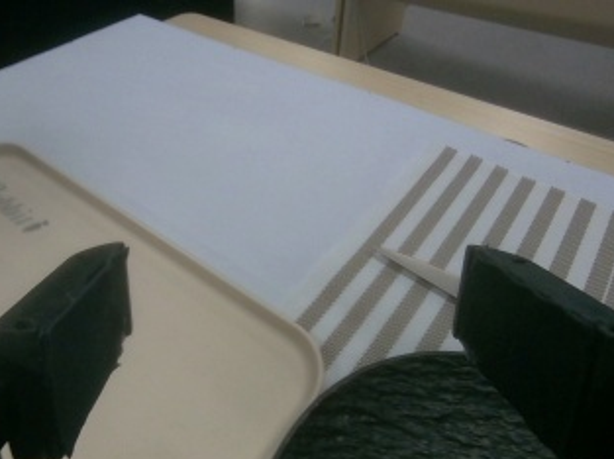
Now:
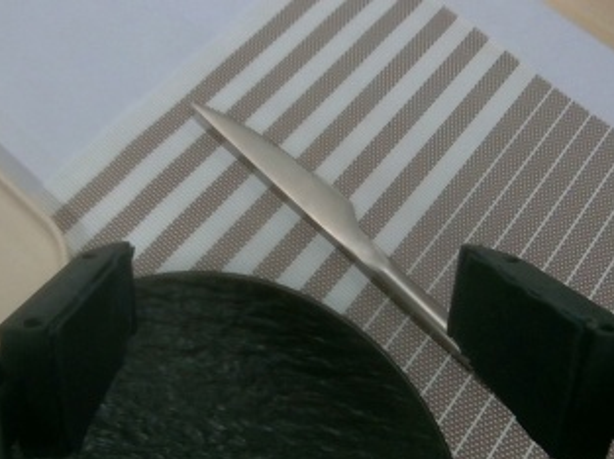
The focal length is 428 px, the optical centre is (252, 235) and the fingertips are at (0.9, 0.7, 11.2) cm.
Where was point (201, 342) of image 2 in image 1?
[443, 411]
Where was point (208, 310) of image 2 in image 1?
[444, 384]
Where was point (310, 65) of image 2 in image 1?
[446, 217]
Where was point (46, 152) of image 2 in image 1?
[272, 286]
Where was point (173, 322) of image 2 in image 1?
[418, 395]
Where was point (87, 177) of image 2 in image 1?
[307, 302]
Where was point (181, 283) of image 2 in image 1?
[419, 360]
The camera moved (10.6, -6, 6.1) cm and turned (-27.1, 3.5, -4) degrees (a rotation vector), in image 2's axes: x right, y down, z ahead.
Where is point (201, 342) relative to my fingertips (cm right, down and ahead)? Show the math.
In image 1: (443, 411)
Lens distortion: small
Corrected for the turn = (443, 411) rotated by (27.1, -3.5, 4) degrees = (394, 209)
Disparity in x = 394 - 201 = 193 px
Pixels from centre = 394 - 252 = 142 px
Depth = (focal length * move right - pixels from centre * move ahead) / disparity = (428 * 10.6 - 142 * 6.1) / 193 = (4536.8 - 866.2) / 193 = 3670.6 / 193 = 19.0 cm
Right of the camera = (x - centre x) * depth / focal length = (201 - 252) * 19.0 / 428 = -2.3 cm
Down from the camera = (y - centre y) * depth / focal length = (342 - 235) * 19.0 / 428 = 4.8 cm
Offset = (right, down, depth) - fingertips = (-2.3, 4.8, 19.0) - (0.9, 0.7, 11.2) = (-3.2, 4.1, 7.8) cm
Would closing now pinch that exact spot? no
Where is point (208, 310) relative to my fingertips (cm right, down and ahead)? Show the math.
In image 1: (444, 384)
Lens distortion: small
Corrected for the turn = (444, 384) rotated by (27.1, -3.5, 4) degrees = (401, 186)
Disparity in x = 401 - 208 = 193 px
Pixels from centre = 401 - 252 = 149 px
Depth = (focal length * move right - pixels from centre * move ahead) / disparity = (428 * 10.6 - 149 * 6.1) / 193 = (4536.8 - 908.9) / 193 = 3627.9 / 193 = 18.8 cm
Right of the camera = (x - centre x) * depth / focal length = (208 - 252) * 18.8 / 428 = -1.9 cm
Down from the camera = (y - centre y) * depth / focal length = (310 - 235) * 18.8 / 428 = 3.3 cm
Offset = (right, down, depth) - fingertips = (-1.9, 3.3, 18.8) - (0.9, 0.7, 11.2) = (-2.8, 2.6, 7.6) cm
Would closing now pinch that exact spot? no
